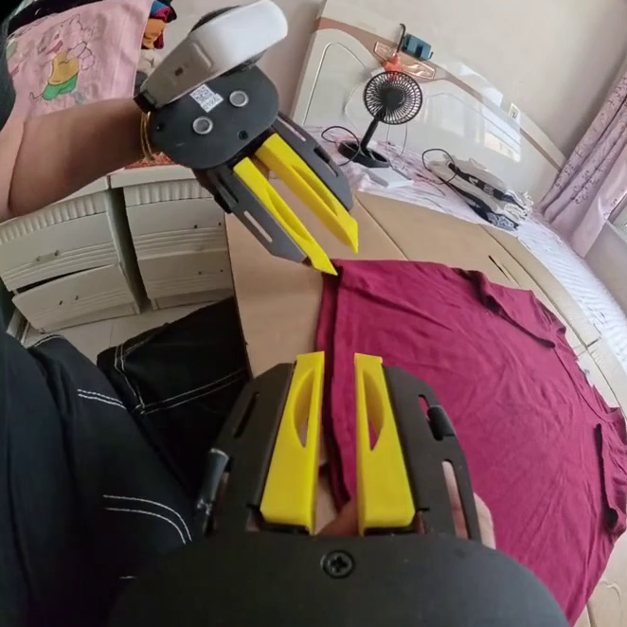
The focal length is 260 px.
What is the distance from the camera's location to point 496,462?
8.27 inches

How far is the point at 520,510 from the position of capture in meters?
0.172

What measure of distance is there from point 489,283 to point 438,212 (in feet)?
1.273

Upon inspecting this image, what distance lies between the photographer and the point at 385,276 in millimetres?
366

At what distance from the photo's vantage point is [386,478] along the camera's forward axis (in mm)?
59

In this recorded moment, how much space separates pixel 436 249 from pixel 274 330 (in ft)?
1.347

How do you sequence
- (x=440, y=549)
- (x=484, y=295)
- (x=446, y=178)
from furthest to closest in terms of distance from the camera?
(x=446, y=178) → (x=484, y=295) → (x=440, y=549)

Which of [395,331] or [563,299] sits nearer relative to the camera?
[395,331]

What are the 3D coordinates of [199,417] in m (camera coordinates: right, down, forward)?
(-0.124, 0.106, 0.255)

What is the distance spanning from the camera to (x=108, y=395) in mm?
215

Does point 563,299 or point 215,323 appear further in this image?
point 563,299

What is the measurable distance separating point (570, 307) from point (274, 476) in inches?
41.62

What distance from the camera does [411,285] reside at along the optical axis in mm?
373

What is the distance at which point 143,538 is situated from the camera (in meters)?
0.123

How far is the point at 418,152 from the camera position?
120.6cm

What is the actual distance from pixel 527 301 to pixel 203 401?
0.660 m

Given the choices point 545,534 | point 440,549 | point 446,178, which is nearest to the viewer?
point 440,549

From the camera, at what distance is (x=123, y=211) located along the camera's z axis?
0.784 m

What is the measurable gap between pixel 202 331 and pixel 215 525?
27.9 cm

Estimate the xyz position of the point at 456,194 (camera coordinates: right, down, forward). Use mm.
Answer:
(624, -560, 1047)

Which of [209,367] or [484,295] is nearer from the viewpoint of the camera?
[209,367]

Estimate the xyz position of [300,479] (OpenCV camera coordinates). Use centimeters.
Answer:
(-0.4, 4.4, 6.1)

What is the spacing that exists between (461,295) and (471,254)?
26.0 centimetres
